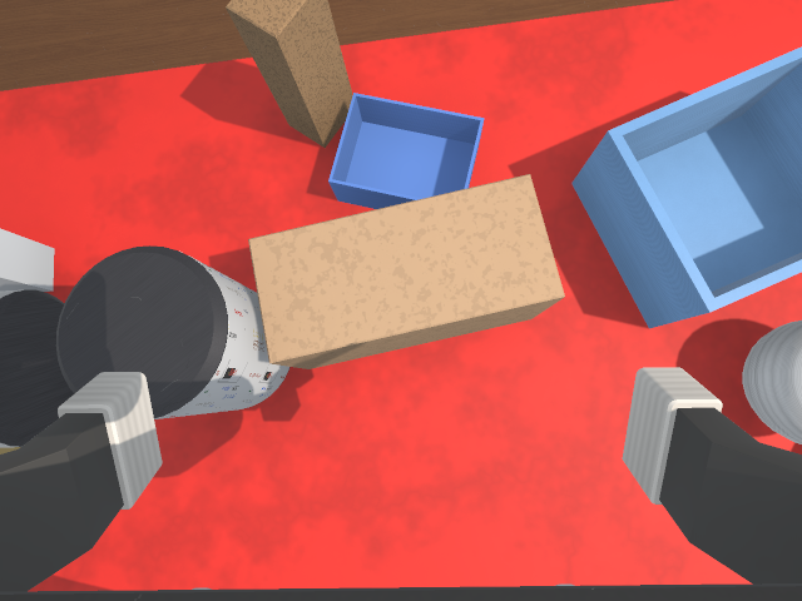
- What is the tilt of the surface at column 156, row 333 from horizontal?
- 0 deg.
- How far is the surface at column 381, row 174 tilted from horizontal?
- 0 deg.
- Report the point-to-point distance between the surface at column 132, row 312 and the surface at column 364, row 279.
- 9.9 centimeters.
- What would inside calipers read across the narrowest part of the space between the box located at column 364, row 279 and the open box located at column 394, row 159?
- 0.6 centimeters.
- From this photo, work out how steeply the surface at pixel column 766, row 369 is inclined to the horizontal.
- 77 deg.
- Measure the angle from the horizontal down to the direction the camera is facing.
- 80 deg.
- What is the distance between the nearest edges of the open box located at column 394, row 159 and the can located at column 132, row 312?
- 7.8 centimeters.
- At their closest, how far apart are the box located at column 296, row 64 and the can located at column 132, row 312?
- 10.7 centimeters.
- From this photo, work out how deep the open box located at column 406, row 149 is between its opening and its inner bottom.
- 3.0 centimeters.
